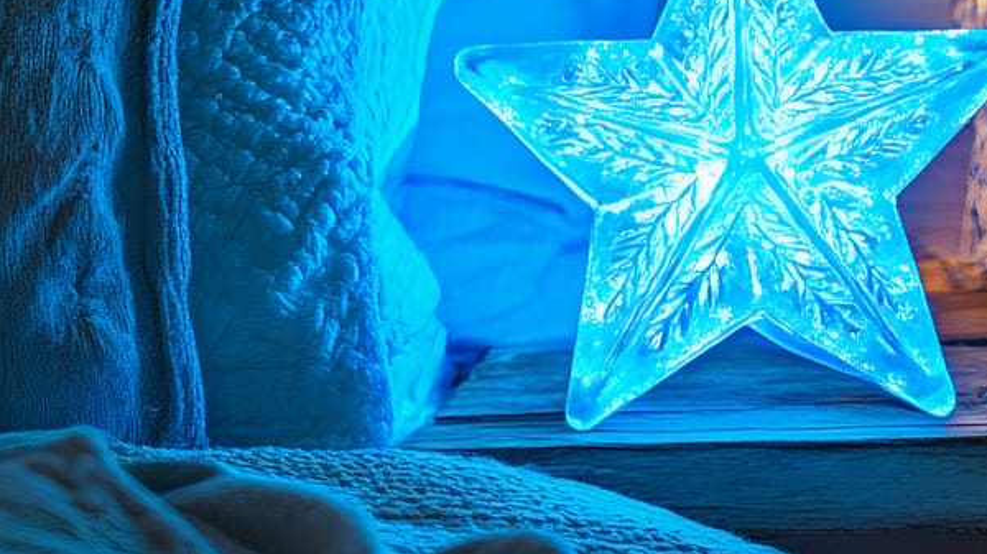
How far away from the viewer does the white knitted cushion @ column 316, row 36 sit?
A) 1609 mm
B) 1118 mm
B)
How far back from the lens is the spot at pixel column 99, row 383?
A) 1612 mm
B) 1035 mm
B)
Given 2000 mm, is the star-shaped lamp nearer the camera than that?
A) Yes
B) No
A)
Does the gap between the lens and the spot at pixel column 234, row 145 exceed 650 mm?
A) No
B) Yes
B)
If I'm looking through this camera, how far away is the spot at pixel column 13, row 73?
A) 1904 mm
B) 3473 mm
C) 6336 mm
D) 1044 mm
D)
